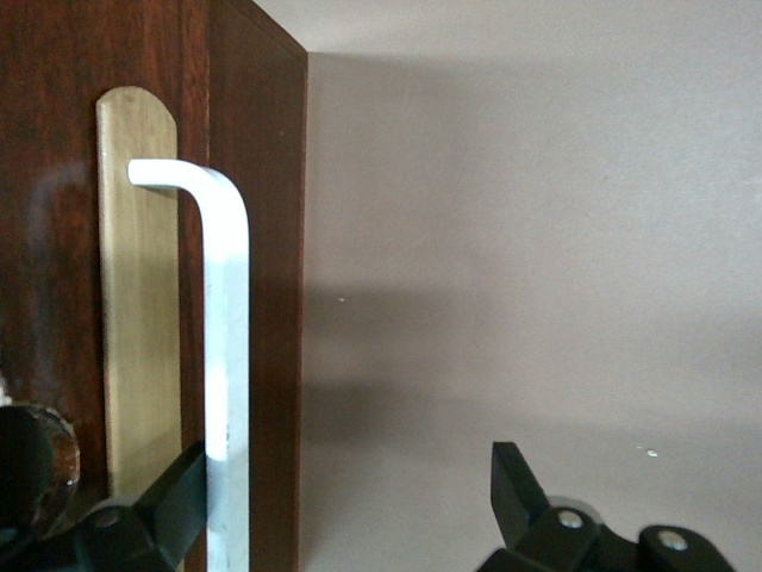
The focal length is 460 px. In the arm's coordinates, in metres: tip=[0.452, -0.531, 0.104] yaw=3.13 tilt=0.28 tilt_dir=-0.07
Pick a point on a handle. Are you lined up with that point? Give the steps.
Handle: pixel (218, 197)
Spot straight below the gripper: (421, 381)
Gap right in the picture ≈ -0.028 m
Gap up in the picture ≈ 0.092 m
Picture right, in the arm's axes = (cos(yaw), sin(yaw)) = (cos(3.13), sin(3.13)) = (-1.000, 0.012)
Picture up, in the arm's axes = (-sin(yaw), cos(yaw)) = (-0.012, -1.000)
Move = gap right · picture right + gap up · picture up = -0.028 · (-1.000, 0.012) + 0.092 · (-0.012, -1.000) = (0.027, -0.092) m
Target = tip + move = (0.452, -0.531) + (0.027, -0.092) = (0.479, -0.623) m
Length of the move = √(0.027² + (-0.092)²) = 0.096 m
Lined up (within 0.02 m)? 0.096 ≥ 0.02, so no
